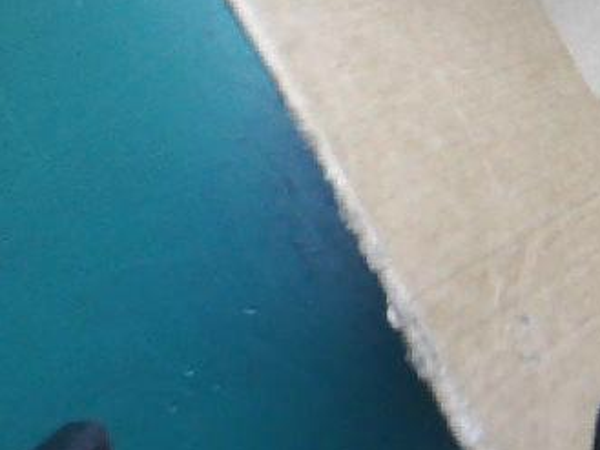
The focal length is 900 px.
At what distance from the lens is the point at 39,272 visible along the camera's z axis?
30.9 centimetres

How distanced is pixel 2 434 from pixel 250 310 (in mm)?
94

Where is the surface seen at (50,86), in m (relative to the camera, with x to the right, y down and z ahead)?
(-0.084, -0.047, 0.312)

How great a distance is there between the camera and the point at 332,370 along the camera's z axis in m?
0.291

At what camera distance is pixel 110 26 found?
31.0 cm

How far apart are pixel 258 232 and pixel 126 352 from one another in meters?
0.060

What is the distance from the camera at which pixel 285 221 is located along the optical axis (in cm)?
29.6

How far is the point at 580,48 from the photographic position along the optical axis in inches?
10.97

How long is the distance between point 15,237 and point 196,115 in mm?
74

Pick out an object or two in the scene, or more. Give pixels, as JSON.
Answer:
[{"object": "ragged-edged side wall", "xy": [531, 232]}]

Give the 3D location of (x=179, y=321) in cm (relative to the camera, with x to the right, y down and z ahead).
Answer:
(-4.0, 3.2, 30.0)

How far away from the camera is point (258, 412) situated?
0.965 ft

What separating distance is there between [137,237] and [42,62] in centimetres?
6.9

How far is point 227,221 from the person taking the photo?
29.9 cm

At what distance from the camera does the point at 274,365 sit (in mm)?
294
